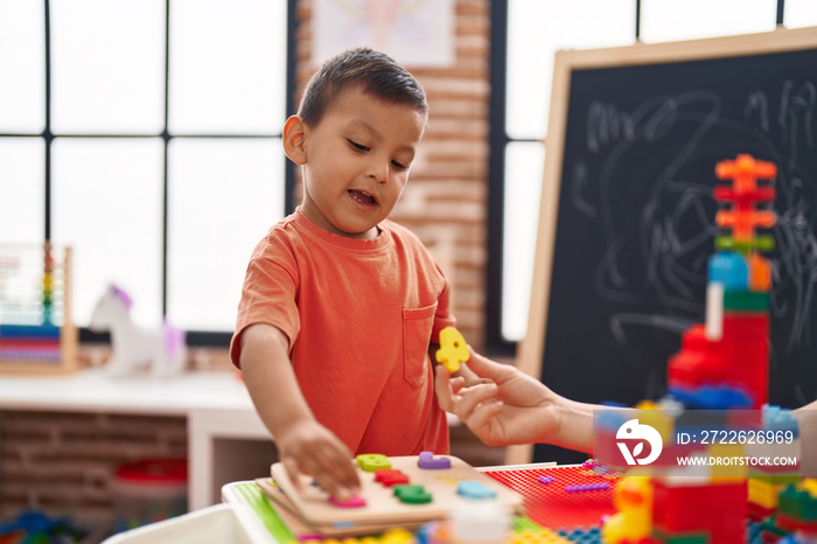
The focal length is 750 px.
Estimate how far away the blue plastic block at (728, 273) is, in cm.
56.1
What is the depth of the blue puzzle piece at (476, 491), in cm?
67.8
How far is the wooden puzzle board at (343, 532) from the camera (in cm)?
62.4
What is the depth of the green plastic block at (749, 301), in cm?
55.6
